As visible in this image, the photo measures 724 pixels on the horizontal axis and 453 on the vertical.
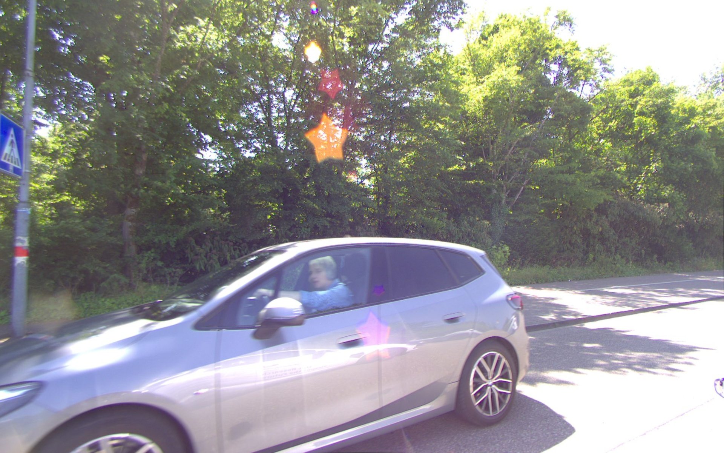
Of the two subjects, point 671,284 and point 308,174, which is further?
point 671,284

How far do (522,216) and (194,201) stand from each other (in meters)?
16.1

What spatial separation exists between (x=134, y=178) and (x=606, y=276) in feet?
54.4

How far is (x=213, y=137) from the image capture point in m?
11.3

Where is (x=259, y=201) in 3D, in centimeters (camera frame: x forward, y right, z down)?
(1159, -330, -85)

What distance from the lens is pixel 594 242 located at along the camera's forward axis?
18531mm

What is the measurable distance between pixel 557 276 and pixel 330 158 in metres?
10.1

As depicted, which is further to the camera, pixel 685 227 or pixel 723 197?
pixel 723 197

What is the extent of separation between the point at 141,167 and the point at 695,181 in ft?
89.6

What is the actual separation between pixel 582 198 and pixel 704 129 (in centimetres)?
1649

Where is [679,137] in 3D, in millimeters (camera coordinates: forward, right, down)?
(21486, 18222, -5087)

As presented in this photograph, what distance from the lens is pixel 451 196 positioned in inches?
626

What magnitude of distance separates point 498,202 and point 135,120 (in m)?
14.0

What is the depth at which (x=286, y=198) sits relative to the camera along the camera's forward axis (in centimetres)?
1139

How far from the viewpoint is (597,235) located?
62.9 feet

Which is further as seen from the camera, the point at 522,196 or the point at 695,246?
the point at 695,246

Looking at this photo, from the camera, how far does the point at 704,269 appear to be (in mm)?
18634

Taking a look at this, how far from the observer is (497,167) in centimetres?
1836

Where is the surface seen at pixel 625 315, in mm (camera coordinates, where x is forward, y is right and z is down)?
(8044, 5651, 1787)

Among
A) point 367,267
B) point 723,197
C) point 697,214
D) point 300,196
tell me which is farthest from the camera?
point 723,197

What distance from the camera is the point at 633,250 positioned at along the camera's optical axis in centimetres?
2144

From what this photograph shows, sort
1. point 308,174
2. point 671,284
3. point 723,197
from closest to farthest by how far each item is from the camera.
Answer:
1. point 308,174
2. point 671,284
3. point 723,197

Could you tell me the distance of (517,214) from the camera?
51.9 feet
